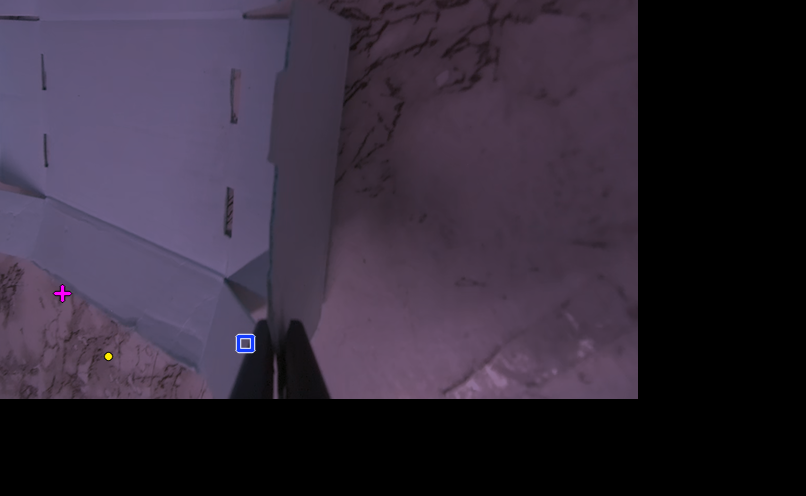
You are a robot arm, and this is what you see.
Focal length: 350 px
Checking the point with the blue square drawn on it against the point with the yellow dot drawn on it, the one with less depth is the point with the blue square drawn on it.
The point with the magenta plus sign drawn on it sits 22 cm from the camera.
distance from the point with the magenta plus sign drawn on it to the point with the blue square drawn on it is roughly 17 cm
